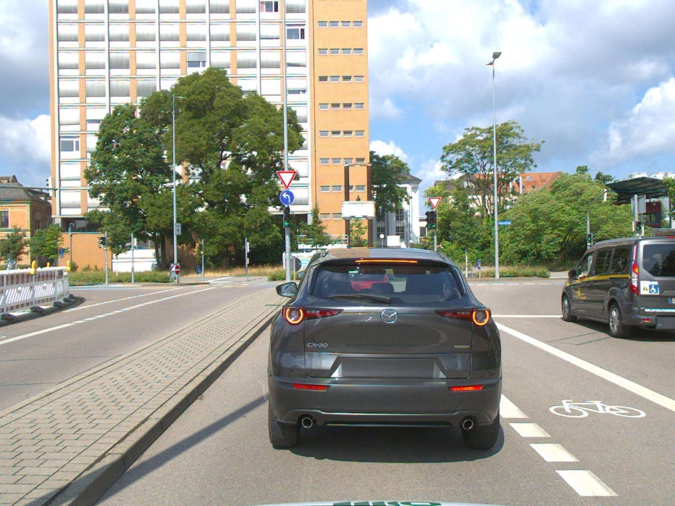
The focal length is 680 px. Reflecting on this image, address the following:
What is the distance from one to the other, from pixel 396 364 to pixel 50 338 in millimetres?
10123

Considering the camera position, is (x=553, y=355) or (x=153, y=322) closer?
(x=553, y=355)

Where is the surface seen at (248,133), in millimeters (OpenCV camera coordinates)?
(-8646, -11087, 66257)

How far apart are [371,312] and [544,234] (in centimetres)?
5547

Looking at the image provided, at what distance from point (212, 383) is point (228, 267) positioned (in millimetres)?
64300

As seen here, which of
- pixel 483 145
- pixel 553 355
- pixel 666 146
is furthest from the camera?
pixel 483 145

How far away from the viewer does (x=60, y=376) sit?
8543 mm

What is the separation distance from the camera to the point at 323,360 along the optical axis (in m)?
4.74

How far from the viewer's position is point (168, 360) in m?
8.76

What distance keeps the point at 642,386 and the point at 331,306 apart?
479cm

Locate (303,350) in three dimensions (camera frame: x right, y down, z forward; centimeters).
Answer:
(-24, 65, 483)

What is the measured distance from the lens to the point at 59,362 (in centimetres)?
971

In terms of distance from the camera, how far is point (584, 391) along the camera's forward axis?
24.8 ft

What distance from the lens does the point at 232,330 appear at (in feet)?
39.8

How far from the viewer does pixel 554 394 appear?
737 cm

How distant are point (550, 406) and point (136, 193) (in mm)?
61705

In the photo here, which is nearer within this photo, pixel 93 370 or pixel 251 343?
pixel 93 370

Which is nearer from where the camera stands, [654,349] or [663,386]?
[663,386]

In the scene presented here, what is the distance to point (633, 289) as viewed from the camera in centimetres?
1200

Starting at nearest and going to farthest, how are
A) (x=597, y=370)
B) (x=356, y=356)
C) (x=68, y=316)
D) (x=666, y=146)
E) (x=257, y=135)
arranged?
(x=356, y=356) → (x=597, y=370) → (x=68, y=316) → (x=666, y=146) → (x=257, y=135)

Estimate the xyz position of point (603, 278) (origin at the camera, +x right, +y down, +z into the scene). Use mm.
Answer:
(5293, 476, 13464)

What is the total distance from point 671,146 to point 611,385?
14.7m

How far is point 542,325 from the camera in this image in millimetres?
14451
